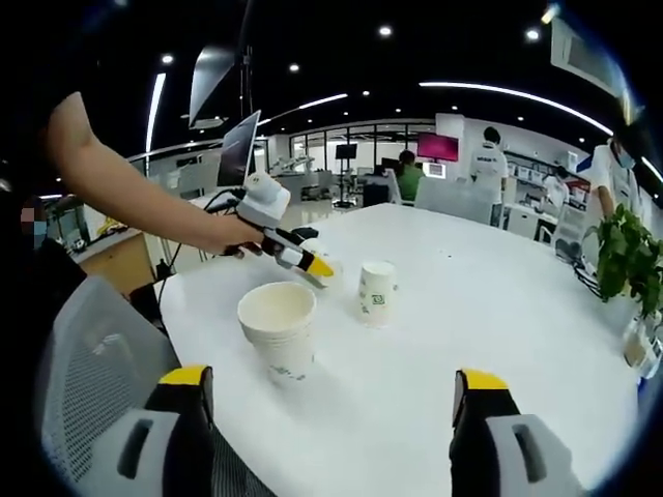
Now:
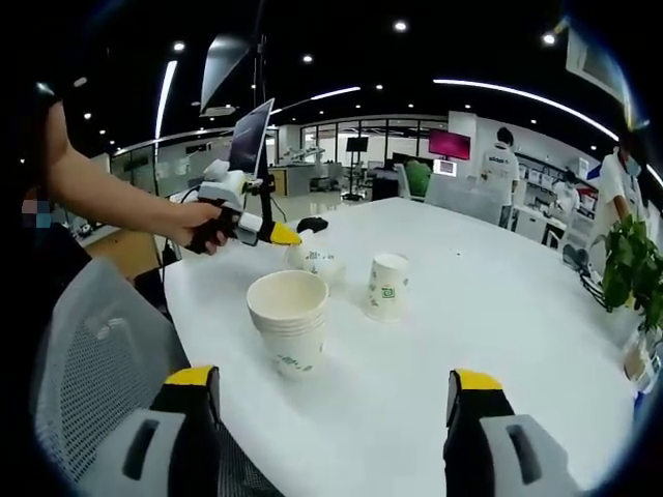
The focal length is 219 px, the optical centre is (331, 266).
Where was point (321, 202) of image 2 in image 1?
[313, 211]
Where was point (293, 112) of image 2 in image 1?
[282, 121]
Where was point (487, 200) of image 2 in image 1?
[477, 200]
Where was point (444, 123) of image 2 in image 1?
[432, 126]
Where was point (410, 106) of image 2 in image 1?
[398, 110]
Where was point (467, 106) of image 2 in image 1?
[454, 107]
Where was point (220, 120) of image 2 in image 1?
[209, 132]
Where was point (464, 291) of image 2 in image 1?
[456, 293]
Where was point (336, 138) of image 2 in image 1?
[325, 146]
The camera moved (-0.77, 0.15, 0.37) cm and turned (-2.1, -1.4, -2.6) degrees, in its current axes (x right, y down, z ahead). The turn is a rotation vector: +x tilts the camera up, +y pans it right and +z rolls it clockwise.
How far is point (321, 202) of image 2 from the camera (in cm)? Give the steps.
In image 1: (313, 211)
Lens distortion: small
Without the rotation = (313, 211) rotated by (2.1, 1.4, 2.6) degrees = (321, 202)
Disparity in x = 321 - 321 = 0 px, too small to triangulate
Depth by eye ≈ 438.4 cm
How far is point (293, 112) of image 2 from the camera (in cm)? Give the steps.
In image 1: (282, 121)
Lens distortion: too large to triangulate
Depth by eye ≈ 473.4 cm
